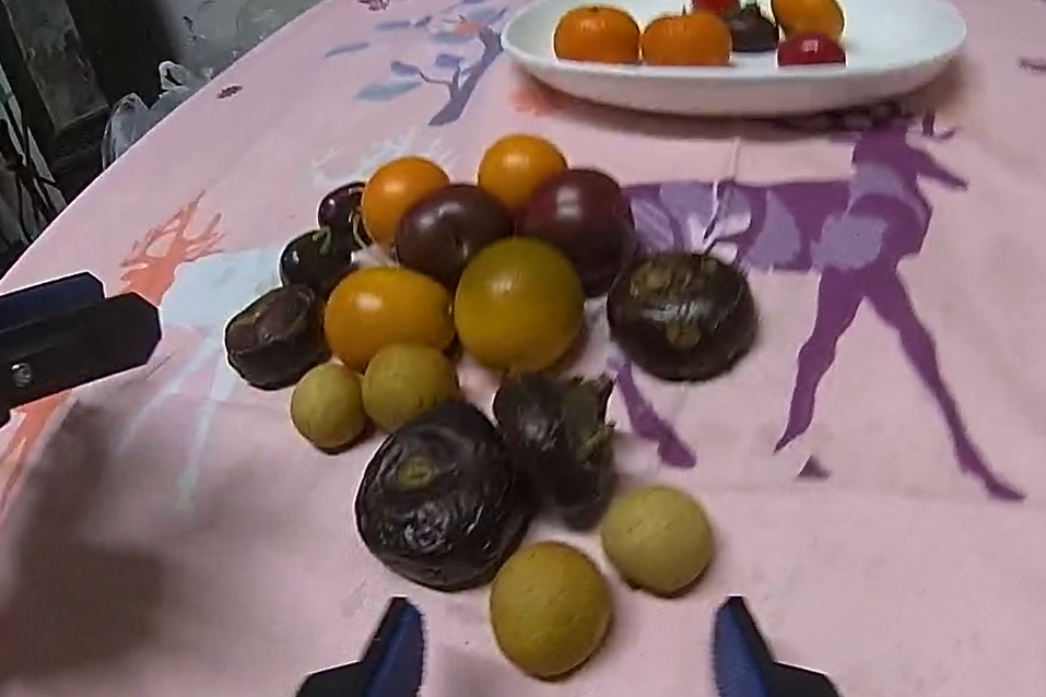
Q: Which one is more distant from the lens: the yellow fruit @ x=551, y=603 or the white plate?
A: The white plate
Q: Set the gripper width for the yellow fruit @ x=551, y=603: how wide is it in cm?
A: 2.6 centimeters
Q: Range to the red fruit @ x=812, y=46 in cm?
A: 24.8 centimeters
